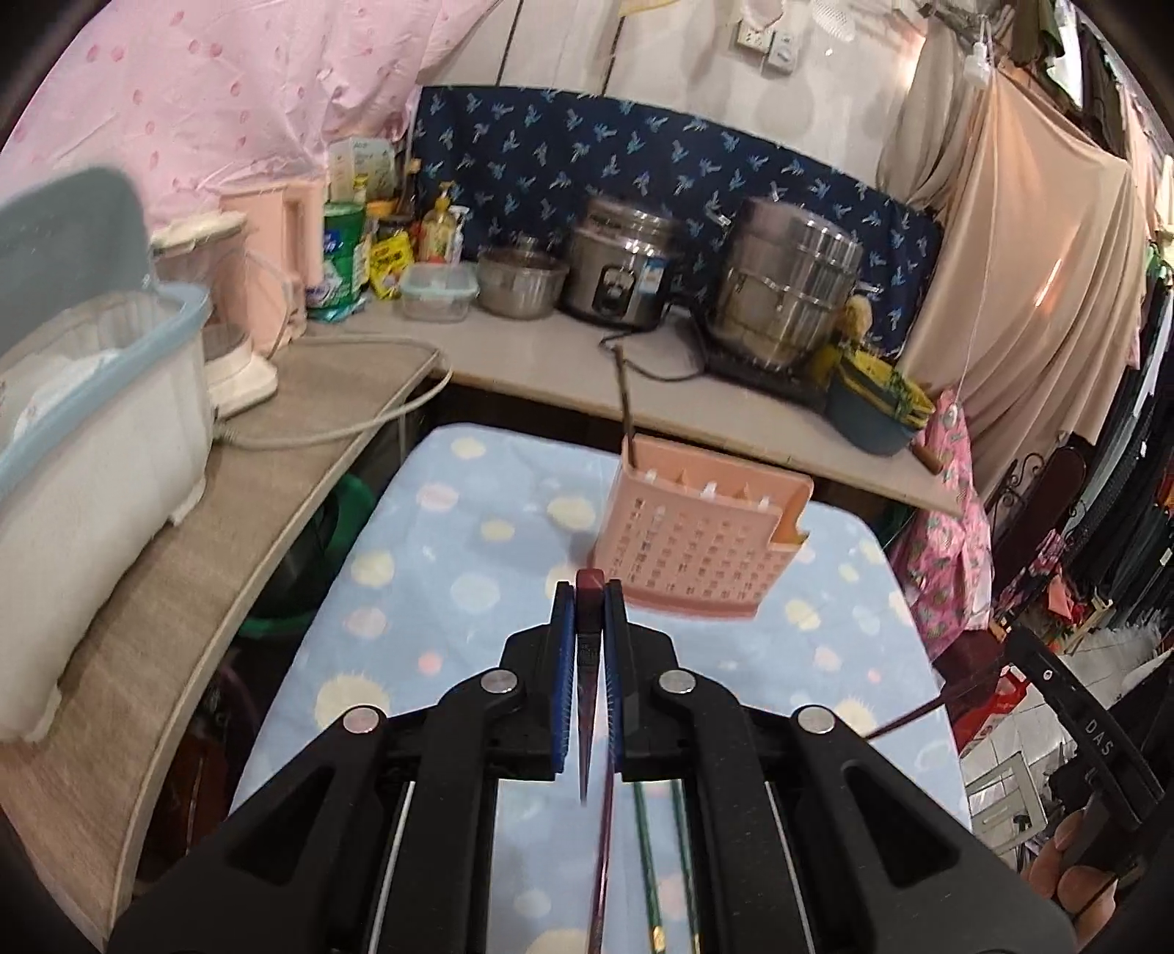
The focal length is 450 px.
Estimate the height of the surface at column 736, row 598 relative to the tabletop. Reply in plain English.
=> Its height is 28 millimetres.
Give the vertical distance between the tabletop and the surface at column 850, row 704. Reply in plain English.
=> Its height is 0 millimetres.
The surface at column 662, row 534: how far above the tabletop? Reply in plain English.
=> Its height is 94 millimetres.
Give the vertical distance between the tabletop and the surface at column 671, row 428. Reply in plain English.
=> It's 24 millimetres up.
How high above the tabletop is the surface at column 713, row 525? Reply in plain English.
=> Its height is 116 millimetres.
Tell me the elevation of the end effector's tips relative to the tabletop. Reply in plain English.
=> The drop is 237 millimetres.
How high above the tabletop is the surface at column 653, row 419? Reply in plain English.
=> It's 31 millimetres up.
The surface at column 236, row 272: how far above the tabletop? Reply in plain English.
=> It's 207 millimetres up.
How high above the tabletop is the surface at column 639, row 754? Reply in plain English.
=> Its height is 273 millimetres.
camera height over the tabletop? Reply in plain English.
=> The camera is at 342 millimetres.
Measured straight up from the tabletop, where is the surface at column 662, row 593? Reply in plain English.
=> It's 21 millimetres up.
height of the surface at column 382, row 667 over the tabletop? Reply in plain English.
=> Its height is 0 millimetres.
